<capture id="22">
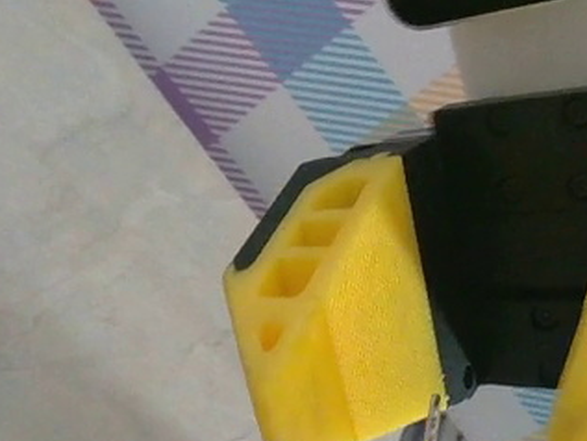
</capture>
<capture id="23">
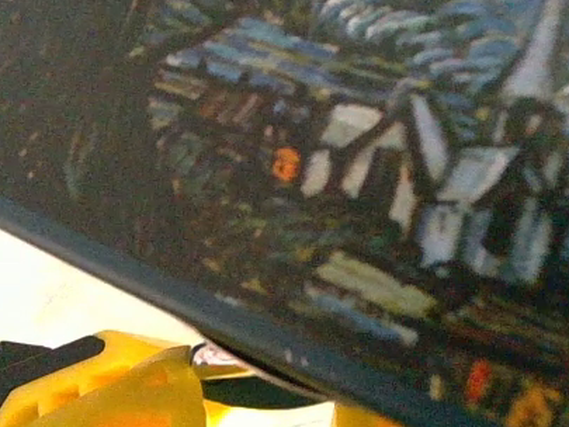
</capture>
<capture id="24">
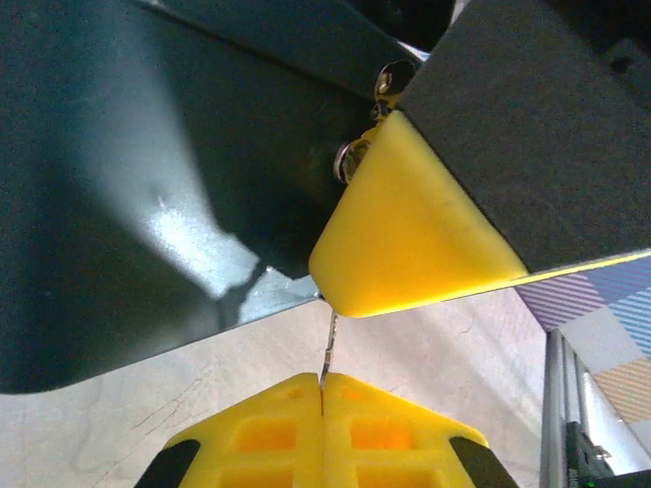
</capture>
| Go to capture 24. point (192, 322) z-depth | 8.1 cm |
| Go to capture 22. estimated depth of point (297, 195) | 15.0 cm |
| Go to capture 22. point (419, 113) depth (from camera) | 70.0 cm |
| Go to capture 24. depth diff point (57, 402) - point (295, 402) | 4.8 cm |
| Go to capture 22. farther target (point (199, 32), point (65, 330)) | point (199, 32) |
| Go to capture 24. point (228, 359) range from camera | 17.6 cm |
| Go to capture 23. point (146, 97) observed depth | 7.3 cm |
